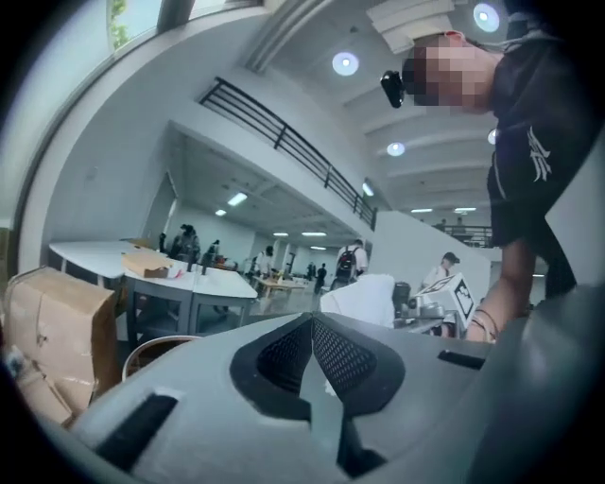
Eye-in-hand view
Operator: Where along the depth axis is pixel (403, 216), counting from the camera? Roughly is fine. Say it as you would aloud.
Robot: four hundred forty-one centimetres
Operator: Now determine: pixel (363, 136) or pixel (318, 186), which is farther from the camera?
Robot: pixel (363, 136)
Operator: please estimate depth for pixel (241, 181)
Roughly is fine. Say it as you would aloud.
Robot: three hundred fifteen centimetres
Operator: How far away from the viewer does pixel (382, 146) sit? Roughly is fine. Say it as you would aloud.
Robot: four hundred thirty-six centimetres
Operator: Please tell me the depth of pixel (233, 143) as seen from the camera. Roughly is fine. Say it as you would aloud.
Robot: one hundred seventy-nine centimetres
